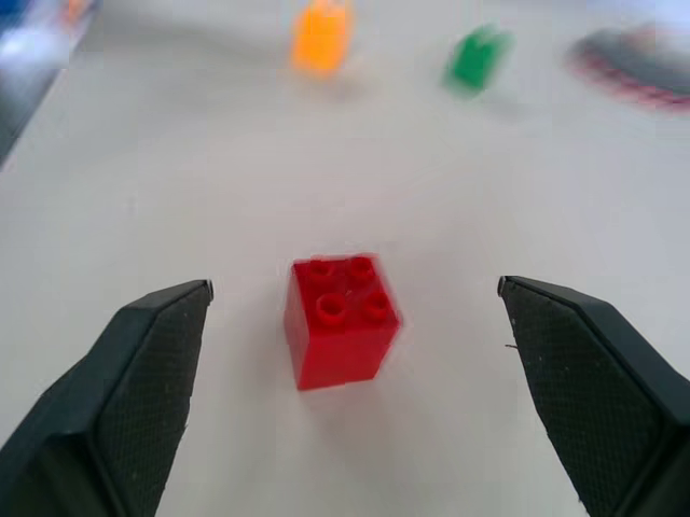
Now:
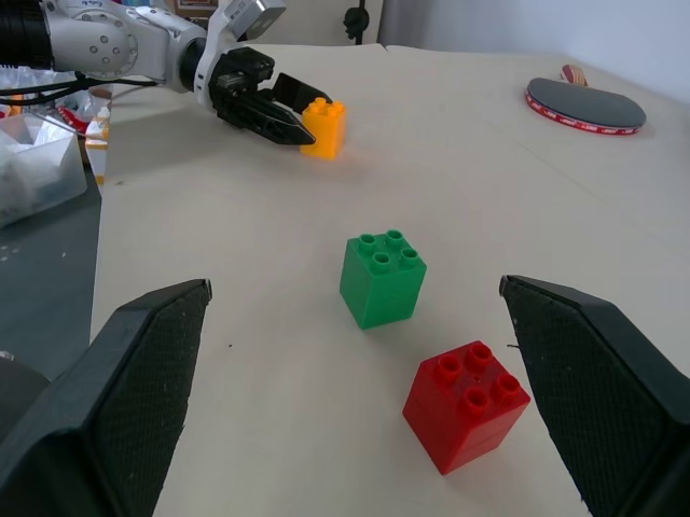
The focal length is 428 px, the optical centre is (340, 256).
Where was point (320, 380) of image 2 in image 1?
[210, 276]
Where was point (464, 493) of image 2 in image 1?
[315, 416]
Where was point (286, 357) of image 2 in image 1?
[184, 247]
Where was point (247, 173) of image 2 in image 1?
[224, 71]
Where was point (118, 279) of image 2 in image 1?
[44, 143]
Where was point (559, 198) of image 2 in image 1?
[564, 156]
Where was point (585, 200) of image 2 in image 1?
[595, 164]
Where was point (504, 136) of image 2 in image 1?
[529, 85]
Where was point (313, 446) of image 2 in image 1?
hidden
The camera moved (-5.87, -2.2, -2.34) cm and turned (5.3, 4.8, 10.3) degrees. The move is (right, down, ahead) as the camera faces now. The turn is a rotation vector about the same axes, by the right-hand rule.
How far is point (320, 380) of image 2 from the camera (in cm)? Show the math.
In image 1: (210, 276)
Lens distortion: small
With the camera's turn undone = (210, 276) rotated by (-5.3, -4.8, -10.3) degrees = (178, 344)
Disparity in x = 178 − 320 = -142 px
Pixels from centre = 178 − 340 = -162 px
Depth = (focal length × move right − pixels from centre × move ahead) / disparity = (428 × (-5.87) − (-162) × (-2.34)) / (-142) = (-2512.36 − 379.08) / (-142) = -2891.44 / (-142) = 20.4 cm
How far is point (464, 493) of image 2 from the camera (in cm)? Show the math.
In image 1: (315, 416)
Lens distortion: small
With the camera's turn undone = (315, 416) rotated by (-5.3, -4.8, -10.3) degrees = (311, 469)
Disparity in x = 311 − 464 = -153 px
Pixels from centre = 311 − 340 = -29 px
Depth = (focal length × move right − pixels from centre × move ahead) / disparity = (428 × (-5.87) − (-29) × (-2.34)) / (-153) = (-2512.36 − 67.86) / (-153) = -2580.22 / (-153) = 16.9 cm
